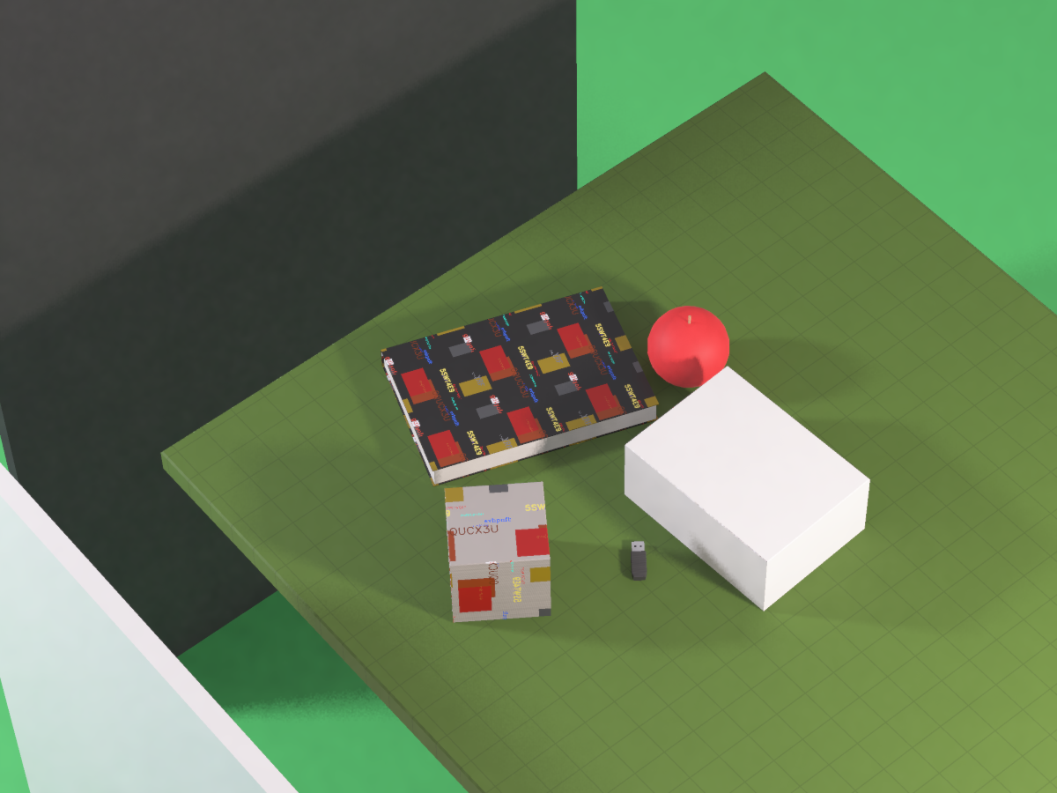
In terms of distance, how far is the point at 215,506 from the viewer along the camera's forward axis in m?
3.152

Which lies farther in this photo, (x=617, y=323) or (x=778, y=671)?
(x=617, y=323)

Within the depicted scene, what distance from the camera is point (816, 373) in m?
3.240

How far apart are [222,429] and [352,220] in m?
0.605

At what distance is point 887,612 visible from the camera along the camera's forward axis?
3065mm

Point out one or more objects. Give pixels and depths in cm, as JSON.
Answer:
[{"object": "box", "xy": [498, 552], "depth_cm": 300.0}, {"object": "book", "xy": [519, 385], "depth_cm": 320.4}]

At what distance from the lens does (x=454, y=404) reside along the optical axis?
3191 millimetres

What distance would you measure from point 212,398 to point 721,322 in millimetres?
809

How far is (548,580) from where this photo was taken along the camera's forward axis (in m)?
3.022

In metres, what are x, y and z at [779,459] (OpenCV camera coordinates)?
(0.235, 0.059, 3.076)

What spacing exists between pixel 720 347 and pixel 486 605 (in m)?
0.360

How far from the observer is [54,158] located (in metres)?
3.336

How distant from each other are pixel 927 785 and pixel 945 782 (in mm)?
16

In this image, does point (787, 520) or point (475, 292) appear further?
point (475, 292)

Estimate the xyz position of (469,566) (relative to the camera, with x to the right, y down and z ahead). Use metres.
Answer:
(-0.053, 0.156, 2.996)

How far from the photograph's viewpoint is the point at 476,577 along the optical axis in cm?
301.0

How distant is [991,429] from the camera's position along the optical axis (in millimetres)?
3195
